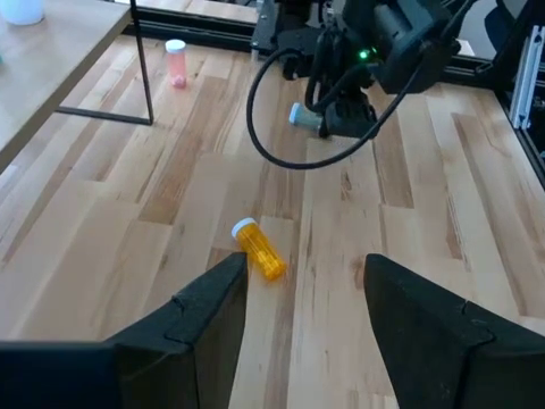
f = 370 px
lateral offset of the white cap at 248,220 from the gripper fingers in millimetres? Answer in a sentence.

Measured sideways from the fingers, the position of the white cap at 248,220 is 42 mm left.

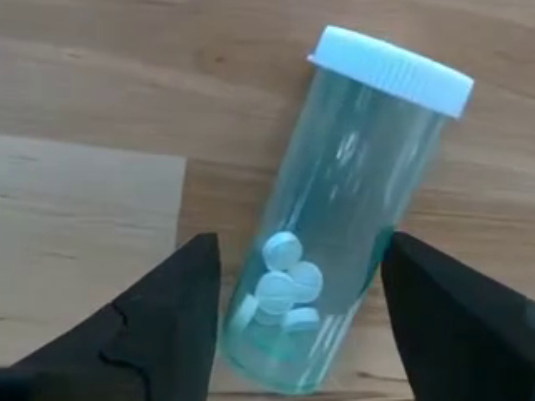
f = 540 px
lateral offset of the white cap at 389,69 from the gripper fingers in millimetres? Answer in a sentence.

Measured sideways from the fingers, the position of the white cap at 389,69 is 12 mm right.

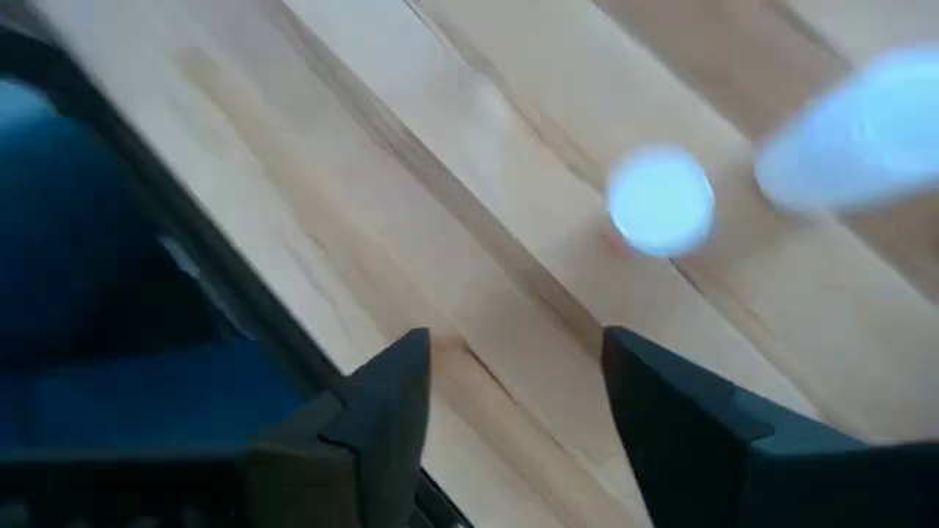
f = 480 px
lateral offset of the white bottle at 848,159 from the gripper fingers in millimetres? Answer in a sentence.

Measured sideways from the fingers, the position of the white bottle at 848,159 is 86 mm right.

